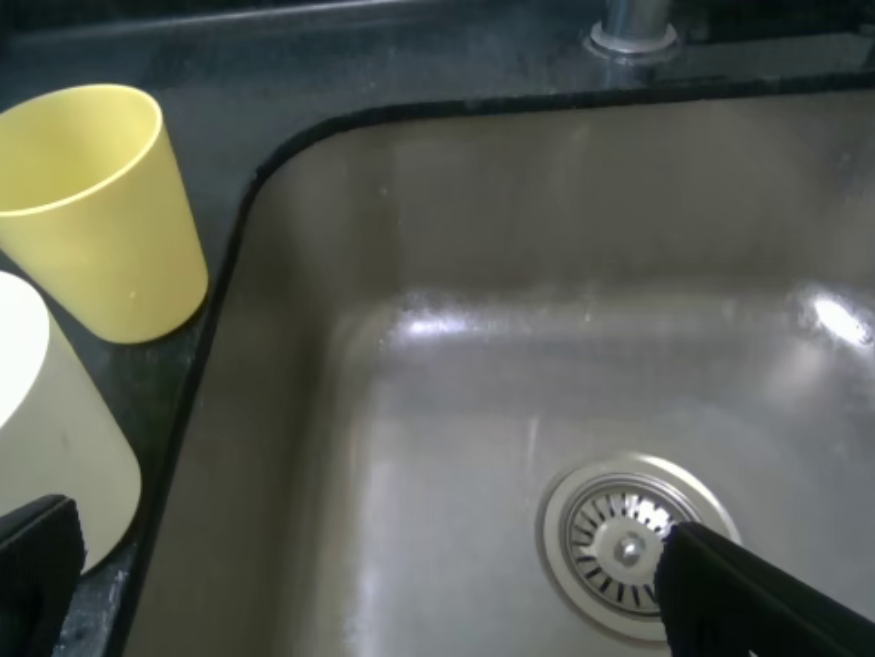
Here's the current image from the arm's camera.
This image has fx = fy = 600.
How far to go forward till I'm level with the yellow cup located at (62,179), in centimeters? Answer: About 17.0 cm
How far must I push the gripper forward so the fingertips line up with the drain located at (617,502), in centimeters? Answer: About 21.7 cm
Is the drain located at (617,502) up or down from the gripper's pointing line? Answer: Down
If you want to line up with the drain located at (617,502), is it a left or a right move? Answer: Right
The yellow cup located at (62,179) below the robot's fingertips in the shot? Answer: No
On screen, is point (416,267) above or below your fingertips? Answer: Above
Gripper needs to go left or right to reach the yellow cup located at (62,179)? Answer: Left
